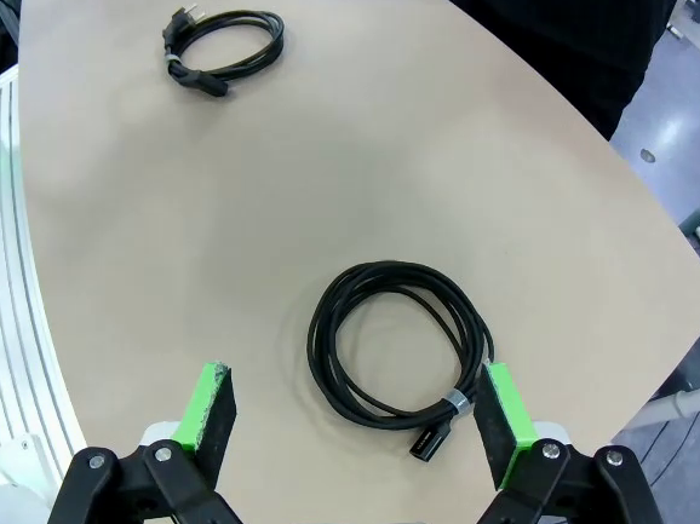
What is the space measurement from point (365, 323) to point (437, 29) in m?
0.390

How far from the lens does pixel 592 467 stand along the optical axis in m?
0.086

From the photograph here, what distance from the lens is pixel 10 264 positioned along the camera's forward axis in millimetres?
513

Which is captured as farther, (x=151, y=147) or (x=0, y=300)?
(x=0, y=300)

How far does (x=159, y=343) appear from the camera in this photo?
32.8cm

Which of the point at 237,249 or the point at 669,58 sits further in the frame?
the point at 669,58

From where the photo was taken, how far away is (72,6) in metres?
0.559

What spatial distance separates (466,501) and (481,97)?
396 millimetres

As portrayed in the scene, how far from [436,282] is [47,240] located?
1.228ft

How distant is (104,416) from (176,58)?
0.388 meters

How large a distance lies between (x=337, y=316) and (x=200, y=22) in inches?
16.89

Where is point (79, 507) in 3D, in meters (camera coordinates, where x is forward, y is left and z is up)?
(0.067, 0.055, -0.051)

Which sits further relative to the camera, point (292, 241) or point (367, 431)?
point (292, 241)

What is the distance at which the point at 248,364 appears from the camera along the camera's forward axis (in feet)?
1.057

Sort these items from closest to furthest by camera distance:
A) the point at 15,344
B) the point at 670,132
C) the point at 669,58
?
1. the point at 15,344
2. the point at 670,132
3. the point at 669,58

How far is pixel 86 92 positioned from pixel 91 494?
54.2 centimetres

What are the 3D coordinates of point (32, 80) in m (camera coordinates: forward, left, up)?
(0.476, 0.461, 0.267)

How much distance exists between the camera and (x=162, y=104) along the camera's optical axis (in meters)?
0.438

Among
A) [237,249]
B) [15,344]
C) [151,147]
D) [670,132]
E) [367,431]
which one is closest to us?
[367,431]

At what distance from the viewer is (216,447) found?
0.107 m

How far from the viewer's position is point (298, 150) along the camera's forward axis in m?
0.407

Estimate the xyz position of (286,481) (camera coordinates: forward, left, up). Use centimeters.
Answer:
(28.7, 4.5, -15.9)

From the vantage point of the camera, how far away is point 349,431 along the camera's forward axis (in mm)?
303
